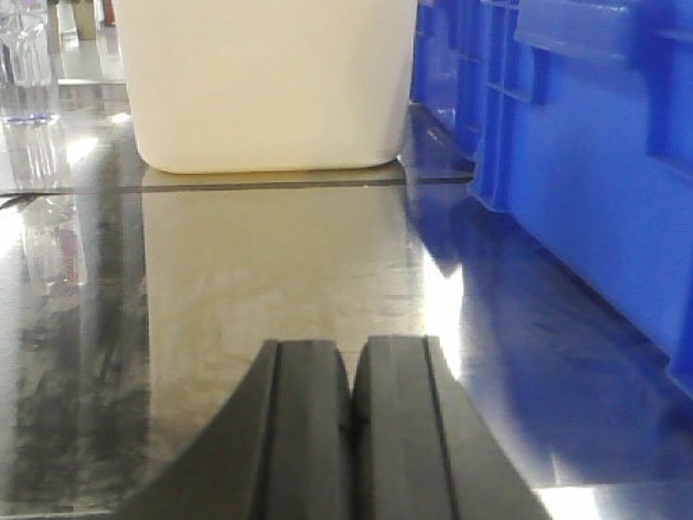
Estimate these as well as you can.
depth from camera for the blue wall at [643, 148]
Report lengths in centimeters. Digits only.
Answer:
29.0
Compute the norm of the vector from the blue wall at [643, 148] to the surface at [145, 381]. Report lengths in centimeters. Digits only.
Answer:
23.0
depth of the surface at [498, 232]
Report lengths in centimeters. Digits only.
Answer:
43.7
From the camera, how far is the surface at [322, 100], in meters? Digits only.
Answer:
0.523
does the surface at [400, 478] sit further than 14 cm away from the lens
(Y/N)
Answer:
N
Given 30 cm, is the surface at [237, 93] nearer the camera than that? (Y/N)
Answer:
N
